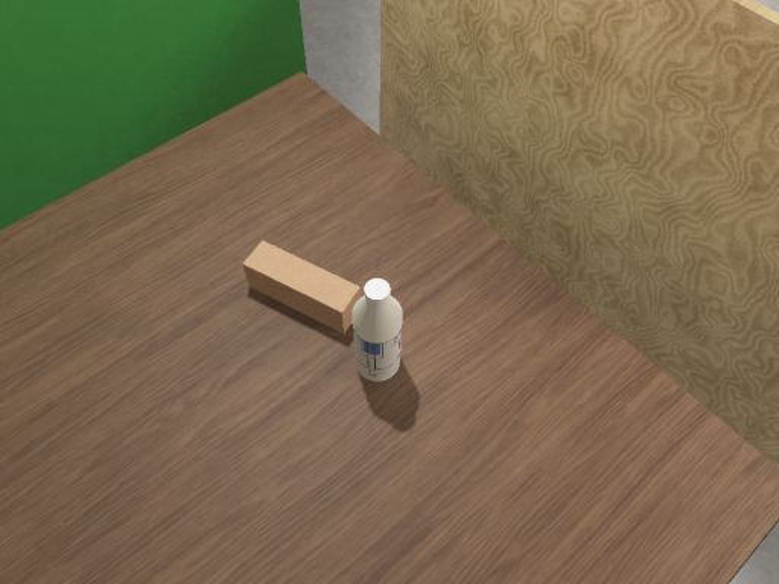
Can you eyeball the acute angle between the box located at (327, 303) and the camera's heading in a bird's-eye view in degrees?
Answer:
62
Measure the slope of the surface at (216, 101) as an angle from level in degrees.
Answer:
90
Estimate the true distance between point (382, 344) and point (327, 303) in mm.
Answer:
126
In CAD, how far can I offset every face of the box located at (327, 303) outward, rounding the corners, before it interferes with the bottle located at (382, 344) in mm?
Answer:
33
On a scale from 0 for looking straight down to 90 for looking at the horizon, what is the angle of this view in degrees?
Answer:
33
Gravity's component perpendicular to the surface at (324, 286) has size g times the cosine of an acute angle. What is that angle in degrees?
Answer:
0
